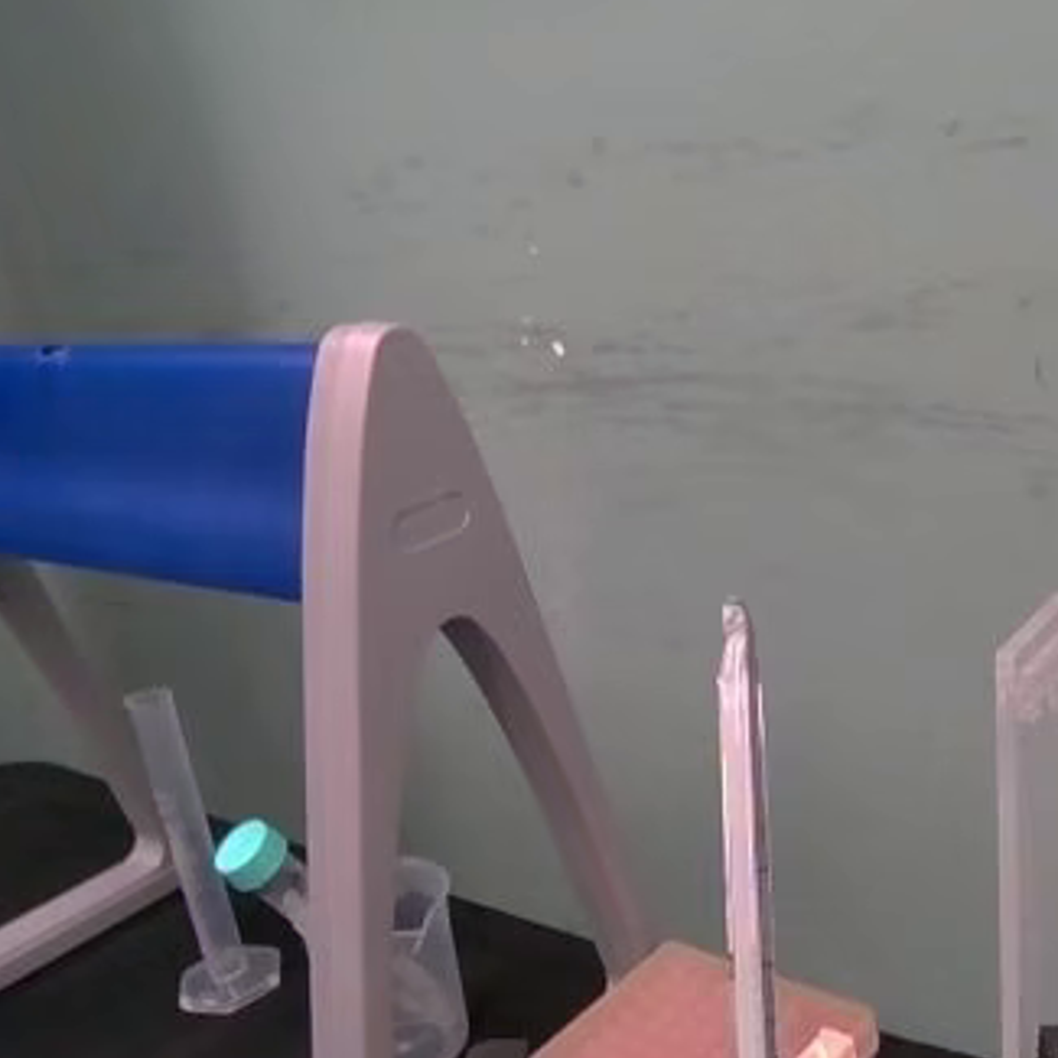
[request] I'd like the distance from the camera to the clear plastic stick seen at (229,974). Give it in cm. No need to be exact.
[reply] 53 cm
